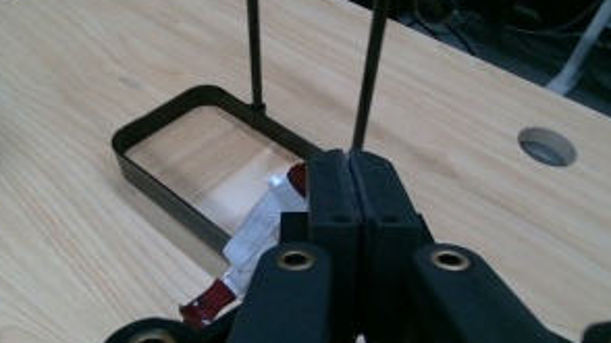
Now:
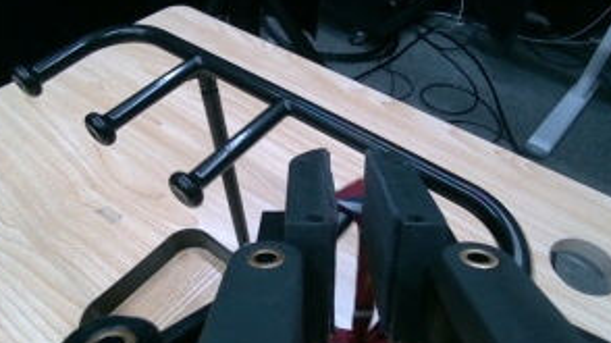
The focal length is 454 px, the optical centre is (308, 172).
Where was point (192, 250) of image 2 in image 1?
[206, 107]
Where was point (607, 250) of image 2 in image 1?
[568, 137]
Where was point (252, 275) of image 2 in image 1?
on the gripper
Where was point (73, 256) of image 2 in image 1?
[100, 110]
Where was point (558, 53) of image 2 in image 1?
[544, 44]
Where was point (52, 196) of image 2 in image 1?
[80, 66]
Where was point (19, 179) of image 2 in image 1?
[49, 53]
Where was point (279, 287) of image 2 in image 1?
on the gripper
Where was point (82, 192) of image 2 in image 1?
[106, 65]
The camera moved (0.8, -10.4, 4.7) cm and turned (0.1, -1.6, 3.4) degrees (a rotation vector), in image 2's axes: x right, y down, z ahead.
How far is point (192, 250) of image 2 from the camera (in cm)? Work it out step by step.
Same point in image 1: (206, 107)
Lens distortion: small
Corrected for the turn = (206, 107) rotated by (-0.1, 1.6, -3.4) degrees = (216, 114)
Parallax in y = 114 - 250 = -136 px
Pixels from centre = 114 - 172 = -58 px
Depth = (focal length · move down - pixels from centre · move ahead) / parallax = (454 · (-10.4) - (-58) · 4.7) / (-136) = (-4721.6 - (-272.6)) / (-136) = -4449 / (-136) = 32.7 cm
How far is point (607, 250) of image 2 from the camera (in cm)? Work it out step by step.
Same point in image 1: (568, 137)
Lens distortion: small
Corrected for the turn = (568, 137) rotated by (-0.1, 1.6, -3.4) degrees = (582, 121)
Parallax in y = 121 - 250 = -129 px
Pixels from centre = 121 - 172 = -51 px
Depth = (focal length · move down - pixels from centre · move ahead) / parallax = (454 · (-10.4) - (-51) · 4.7) / (-129) = (-4721.6 - (-239.7)) / (-129) = -4481.9 / (-129) = 34.7 cm
